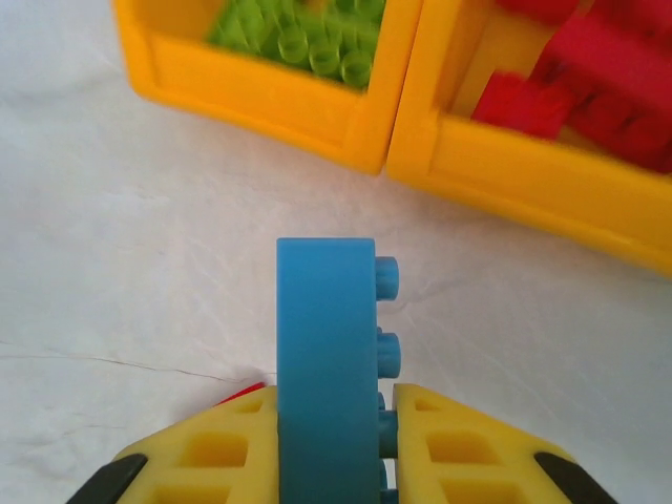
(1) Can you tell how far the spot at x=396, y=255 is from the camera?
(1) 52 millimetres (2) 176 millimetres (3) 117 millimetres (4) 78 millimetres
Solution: 2
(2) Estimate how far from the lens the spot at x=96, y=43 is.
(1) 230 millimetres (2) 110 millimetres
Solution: 1
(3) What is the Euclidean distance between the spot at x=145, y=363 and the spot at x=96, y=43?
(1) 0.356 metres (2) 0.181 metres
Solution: 2
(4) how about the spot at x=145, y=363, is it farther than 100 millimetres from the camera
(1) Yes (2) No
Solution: 1
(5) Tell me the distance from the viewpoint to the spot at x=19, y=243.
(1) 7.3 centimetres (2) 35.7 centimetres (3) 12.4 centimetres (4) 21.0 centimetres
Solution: 4
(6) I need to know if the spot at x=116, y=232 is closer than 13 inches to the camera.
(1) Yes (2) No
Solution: 1
